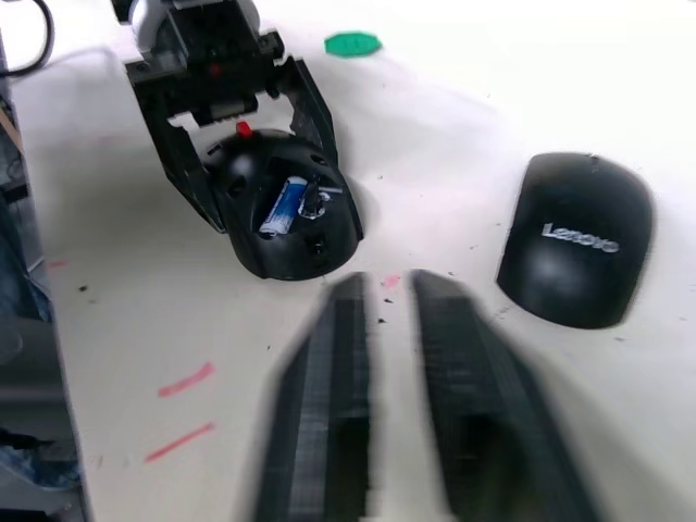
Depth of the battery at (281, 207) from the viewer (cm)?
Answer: I'd estimate 18.5 cm.
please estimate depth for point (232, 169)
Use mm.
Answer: I'd estimate 198 mm.
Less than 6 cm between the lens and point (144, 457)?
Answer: No
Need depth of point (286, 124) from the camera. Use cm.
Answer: It's about 26.5 cm away.
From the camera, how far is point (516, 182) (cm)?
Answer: The camera is 21.8 cm from point (516, 182).
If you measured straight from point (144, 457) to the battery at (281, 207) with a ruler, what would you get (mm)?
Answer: I'd say 105 mm.
